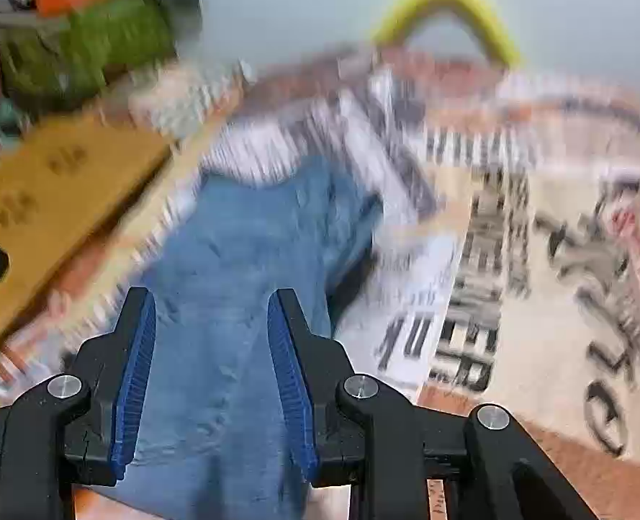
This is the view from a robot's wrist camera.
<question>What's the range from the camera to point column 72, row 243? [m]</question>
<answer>Judging by eye, point column 72, row 243 is 0.52 m from the camera.</answer>
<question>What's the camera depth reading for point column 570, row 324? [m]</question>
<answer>The range from the camera to point column 570, row 324 is 0.31 m.</answer>
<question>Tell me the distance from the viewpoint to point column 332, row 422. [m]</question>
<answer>The camera's distance to point column 332, row 422 comes out to 0.08 m.</answer>
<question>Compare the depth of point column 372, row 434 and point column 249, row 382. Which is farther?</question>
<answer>Checking point column 372, row 434 against point column 249, row 382, the farther from the camera turns out to be point column 249, row 382.</answer>
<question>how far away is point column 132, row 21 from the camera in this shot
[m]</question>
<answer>Along the camera's viewing axis, point column 132, row 21 is 1.25 m out.</answer>
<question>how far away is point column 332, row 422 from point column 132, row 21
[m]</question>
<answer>The estimated distance from point column 332, row 422 to point column 132, row 21 is 1.56 m.</answer>
